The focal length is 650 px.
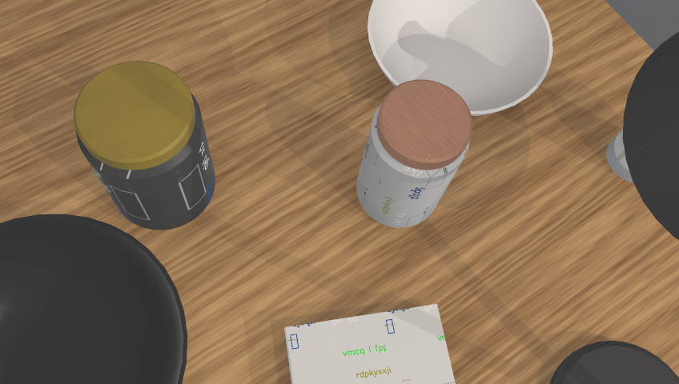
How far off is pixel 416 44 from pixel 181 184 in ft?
0.903

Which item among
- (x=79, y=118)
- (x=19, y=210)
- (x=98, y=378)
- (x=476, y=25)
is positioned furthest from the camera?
(x=476, y=25)

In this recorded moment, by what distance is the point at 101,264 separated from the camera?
0.487m

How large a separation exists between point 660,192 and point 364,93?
0.996ft

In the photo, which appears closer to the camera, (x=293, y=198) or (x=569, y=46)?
(x=293, y=198)

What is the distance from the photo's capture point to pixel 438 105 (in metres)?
0.446

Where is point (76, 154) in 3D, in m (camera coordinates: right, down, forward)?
(-0.222, -0.031, 0.546)

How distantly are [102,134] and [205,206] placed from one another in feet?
0.422

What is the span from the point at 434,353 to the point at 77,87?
37.9cm

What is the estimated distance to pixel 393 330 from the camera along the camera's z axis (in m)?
0.492

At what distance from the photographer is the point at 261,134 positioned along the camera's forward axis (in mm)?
568

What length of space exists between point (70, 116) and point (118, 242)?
0.155 meters

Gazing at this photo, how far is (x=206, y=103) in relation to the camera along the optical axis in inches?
22.66

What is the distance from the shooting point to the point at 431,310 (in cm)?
50.0

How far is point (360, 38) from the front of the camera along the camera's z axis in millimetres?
616

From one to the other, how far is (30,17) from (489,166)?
440 millimetres

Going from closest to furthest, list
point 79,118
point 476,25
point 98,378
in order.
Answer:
point 79,118 → point 98,378 → point 476,25

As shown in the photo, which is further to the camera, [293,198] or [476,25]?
[476,25]

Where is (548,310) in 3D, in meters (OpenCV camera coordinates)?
(0.170, 0.096, 0.526)

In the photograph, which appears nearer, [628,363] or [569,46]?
[628,363]

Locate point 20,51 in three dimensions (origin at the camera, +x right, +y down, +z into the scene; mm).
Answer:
(-286, -126, 581)

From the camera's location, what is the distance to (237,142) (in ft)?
1.846

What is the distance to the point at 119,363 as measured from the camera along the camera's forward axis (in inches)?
18.87
